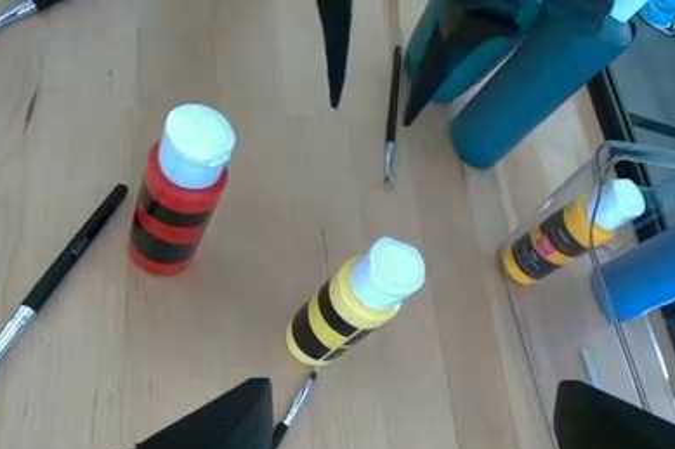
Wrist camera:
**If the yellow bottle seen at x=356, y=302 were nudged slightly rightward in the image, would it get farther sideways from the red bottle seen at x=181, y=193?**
yes

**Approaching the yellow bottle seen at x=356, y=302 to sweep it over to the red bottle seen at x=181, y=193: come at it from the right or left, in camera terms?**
right

